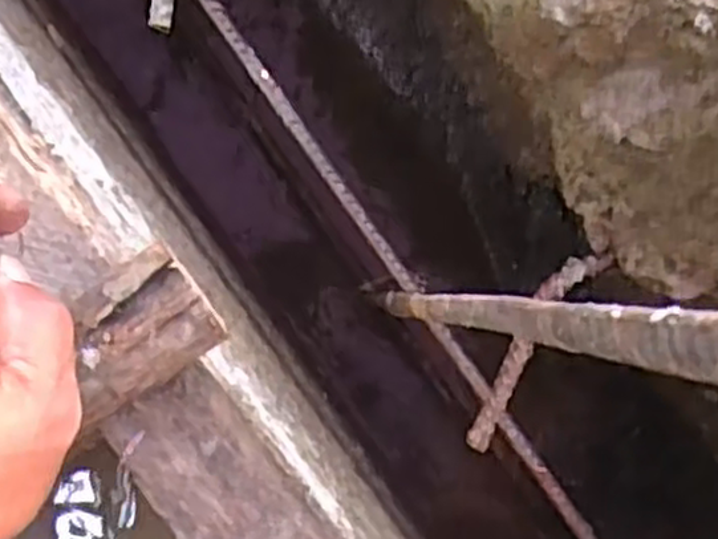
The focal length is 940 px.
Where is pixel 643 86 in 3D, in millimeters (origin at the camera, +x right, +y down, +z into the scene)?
(118, -76, 390)

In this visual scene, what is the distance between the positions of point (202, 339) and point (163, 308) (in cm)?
1.8

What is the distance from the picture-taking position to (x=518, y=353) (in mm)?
464

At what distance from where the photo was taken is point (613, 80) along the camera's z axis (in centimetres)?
39.7

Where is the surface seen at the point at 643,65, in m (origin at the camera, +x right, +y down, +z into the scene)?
(0.117, -0.084, 0.385)

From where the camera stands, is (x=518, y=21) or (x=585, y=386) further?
(x=585, y=386)

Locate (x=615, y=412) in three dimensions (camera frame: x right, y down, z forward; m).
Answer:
(0.219, 0.122, 0.803)

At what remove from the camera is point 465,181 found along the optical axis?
0.79 metres

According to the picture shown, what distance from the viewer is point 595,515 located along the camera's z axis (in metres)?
0.82

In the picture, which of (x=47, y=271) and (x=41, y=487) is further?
(x=47, y=271)

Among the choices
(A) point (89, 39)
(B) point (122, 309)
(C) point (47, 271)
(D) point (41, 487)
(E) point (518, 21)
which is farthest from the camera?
(A) point (89, 39)

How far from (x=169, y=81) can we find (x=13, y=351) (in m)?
0.54

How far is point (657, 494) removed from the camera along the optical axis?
844 mm

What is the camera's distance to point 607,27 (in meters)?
0.38

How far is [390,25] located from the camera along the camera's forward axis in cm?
78.3

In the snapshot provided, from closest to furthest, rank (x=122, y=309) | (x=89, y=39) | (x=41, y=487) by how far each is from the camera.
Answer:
(x=41, y=487) < (x=122, y=309) < (x=89, y=39)

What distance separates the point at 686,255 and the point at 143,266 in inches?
9.68

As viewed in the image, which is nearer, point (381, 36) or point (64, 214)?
point (64, 214)

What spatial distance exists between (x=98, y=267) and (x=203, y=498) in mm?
100

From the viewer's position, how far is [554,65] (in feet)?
1.34

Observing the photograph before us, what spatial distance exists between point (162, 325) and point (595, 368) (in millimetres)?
550

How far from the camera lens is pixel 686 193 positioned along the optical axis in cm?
40.8

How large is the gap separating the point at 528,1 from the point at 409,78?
39.9cm
